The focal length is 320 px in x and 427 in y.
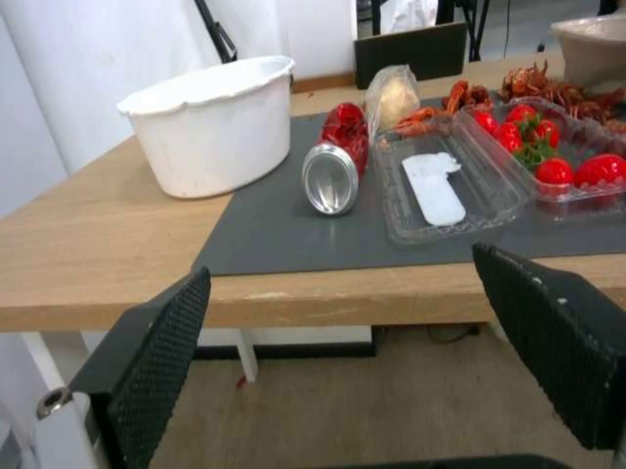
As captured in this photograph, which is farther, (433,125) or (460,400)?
(460,400)

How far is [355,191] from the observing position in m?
0.303

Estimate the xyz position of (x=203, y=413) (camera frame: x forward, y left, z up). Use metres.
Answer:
(1.094, 0.375, -0.447)

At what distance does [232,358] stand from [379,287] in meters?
1.120

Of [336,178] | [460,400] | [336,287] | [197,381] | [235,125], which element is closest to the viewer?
[336,287]

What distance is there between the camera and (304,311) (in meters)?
0.247

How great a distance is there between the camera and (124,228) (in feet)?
1.246

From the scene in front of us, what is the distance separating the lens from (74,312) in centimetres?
28.5

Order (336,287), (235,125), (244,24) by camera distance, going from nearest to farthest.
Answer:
(336,287) < (235,125) < (244,24)

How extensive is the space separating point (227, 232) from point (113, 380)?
0.874ft

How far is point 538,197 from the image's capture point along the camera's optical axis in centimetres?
24.6

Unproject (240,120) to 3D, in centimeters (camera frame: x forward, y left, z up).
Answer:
(36.5, 8.3, 10.3)

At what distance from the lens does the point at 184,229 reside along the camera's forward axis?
0.354 m

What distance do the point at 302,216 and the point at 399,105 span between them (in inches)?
8.38

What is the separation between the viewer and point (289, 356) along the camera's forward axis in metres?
1.205

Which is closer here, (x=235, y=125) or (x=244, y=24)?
(x=235, y=125)

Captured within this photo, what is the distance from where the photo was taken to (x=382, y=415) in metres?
0.978

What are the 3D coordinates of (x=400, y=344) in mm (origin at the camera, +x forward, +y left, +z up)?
(1178, -325, -291)

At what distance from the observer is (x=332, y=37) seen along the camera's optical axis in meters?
0.764

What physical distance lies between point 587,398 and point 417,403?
102.6 cm

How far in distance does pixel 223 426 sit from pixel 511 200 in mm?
1021

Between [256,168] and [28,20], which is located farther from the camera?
[28,20]

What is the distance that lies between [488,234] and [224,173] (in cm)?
28.7
